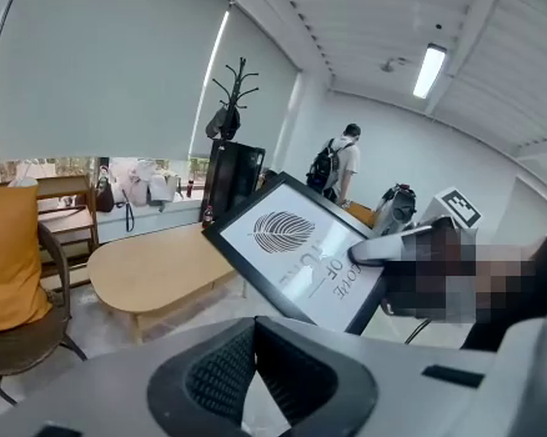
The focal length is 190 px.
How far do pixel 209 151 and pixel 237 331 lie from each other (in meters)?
2.197

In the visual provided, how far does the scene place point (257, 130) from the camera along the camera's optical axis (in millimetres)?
2547

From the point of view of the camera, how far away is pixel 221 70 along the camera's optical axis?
5.342ft

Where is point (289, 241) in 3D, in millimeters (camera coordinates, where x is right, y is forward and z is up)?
(19, 226, -28)

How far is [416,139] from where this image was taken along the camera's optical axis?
114.52 inches

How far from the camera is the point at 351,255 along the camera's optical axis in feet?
0.694

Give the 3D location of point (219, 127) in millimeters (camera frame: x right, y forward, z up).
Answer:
(-440, 1445, 763)

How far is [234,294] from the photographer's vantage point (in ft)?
4.465

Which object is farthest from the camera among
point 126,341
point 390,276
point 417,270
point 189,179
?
point 189,179

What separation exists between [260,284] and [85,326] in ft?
3.989

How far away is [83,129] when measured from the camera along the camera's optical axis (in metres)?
0.875

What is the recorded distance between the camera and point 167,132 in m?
1.487

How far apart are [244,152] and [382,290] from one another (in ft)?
5.575

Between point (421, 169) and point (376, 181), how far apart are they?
858 mm

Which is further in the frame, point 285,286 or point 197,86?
point 197,86

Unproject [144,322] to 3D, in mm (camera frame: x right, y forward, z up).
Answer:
(-476, 554, -397)

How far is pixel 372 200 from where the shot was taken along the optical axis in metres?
3.383

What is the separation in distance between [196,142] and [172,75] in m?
0.702

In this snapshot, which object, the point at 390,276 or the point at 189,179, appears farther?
the point at 189,179

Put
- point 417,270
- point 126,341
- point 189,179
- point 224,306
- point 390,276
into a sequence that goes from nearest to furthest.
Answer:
point 417,270 < point 390,276 < point 126,341 < point 224,306 < point 189,179

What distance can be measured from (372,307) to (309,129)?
3.749 metres

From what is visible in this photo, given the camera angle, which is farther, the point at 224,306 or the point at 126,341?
the point at 224,306

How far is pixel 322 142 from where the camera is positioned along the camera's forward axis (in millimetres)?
3600
